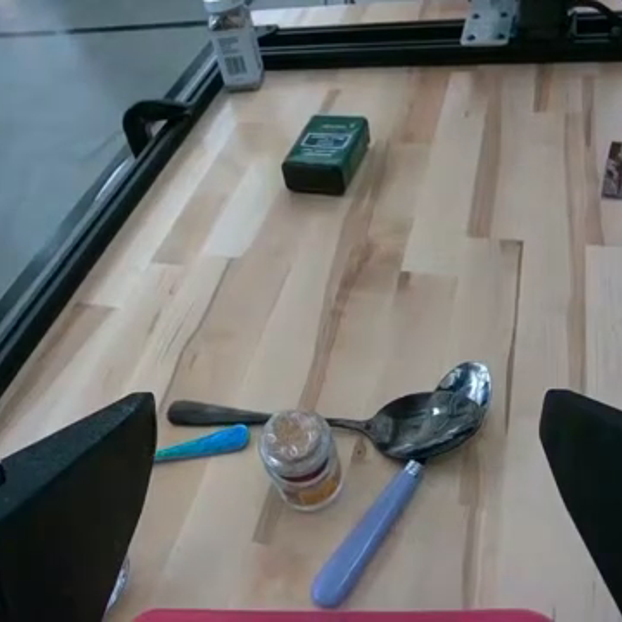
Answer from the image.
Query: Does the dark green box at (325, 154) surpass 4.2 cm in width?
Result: yes
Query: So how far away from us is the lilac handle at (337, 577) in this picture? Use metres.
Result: 0.290 m
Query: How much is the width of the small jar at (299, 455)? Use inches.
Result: 1.5 in
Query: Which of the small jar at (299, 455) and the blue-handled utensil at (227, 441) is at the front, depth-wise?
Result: the small jar
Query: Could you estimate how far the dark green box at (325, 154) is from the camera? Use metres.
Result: 0.498 m
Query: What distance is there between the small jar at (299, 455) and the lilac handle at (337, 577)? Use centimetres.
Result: 6.8 cm
